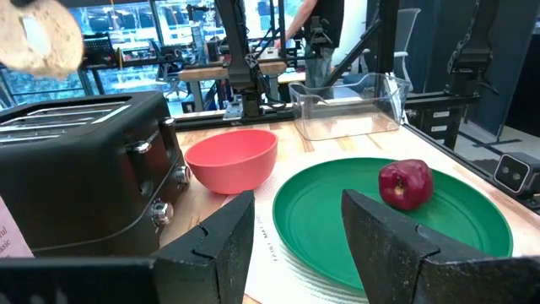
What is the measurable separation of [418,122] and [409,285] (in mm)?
853

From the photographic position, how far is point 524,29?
230.2 cm

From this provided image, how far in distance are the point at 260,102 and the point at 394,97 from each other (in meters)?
0.350

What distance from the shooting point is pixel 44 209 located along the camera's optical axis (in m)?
0.257

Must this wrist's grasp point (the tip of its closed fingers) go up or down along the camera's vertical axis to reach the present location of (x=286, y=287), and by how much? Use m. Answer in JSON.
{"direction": "down", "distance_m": 0.122}

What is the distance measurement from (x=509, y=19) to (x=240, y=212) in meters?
3.349

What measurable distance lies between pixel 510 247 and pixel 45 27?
1.859 ft

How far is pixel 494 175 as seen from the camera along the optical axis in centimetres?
41.0

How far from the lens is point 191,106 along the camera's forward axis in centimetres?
325.0

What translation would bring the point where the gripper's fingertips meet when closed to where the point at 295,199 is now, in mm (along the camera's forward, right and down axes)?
(280, 23, 45)

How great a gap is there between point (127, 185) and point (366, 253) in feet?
0.894

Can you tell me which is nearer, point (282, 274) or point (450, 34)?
point (282, 274)

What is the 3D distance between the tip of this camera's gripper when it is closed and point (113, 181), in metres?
0.231

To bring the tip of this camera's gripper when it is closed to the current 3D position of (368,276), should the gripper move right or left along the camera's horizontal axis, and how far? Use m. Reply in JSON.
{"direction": "right", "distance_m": 0.019}

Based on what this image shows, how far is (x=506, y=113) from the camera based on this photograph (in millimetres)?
2671

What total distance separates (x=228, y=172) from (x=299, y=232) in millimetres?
131

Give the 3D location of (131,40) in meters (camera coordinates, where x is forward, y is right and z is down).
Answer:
(3.416, -1.781, -1.445)

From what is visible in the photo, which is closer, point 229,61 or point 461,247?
point 461,247

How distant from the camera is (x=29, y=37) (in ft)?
1.079

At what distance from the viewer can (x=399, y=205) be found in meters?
0.348

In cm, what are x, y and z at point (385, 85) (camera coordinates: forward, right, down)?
(72.7, 30.0, -18.5)

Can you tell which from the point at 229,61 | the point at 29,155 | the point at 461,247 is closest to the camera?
the point at 461,247

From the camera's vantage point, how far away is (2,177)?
24.2 centimetres

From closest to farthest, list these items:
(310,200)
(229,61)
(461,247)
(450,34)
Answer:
(461,247) → (310,200) → (229,61) → (450,34)

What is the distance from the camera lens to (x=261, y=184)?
1.567 ft

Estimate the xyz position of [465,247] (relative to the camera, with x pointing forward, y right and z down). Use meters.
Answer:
(0.061, 0.043, 0.021)

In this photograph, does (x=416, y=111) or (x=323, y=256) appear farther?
(x=416, y=111)
